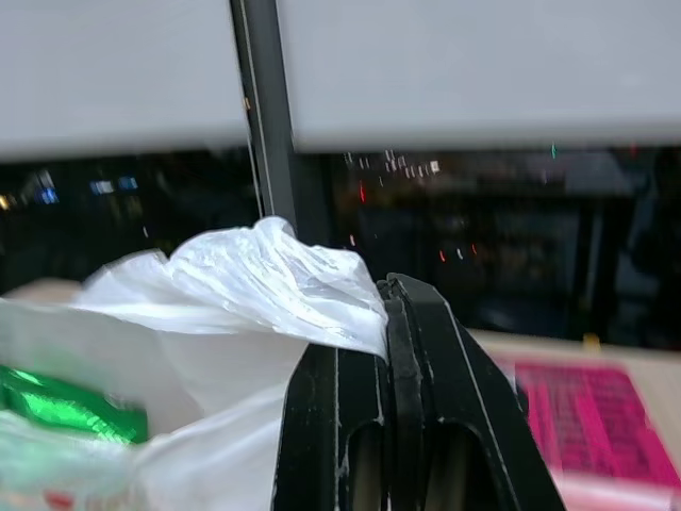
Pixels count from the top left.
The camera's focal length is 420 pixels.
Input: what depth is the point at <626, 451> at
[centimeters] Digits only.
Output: 34.0
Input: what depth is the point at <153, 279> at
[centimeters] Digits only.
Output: 10.5
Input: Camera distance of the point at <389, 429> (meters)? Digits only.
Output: 0.061
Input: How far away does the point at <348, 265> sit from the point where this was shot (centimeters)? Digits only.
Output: 9.0
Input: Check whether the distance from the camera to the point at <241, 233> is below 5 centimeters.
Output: No
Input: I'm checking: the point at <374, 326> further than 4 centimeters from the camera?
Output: Yes
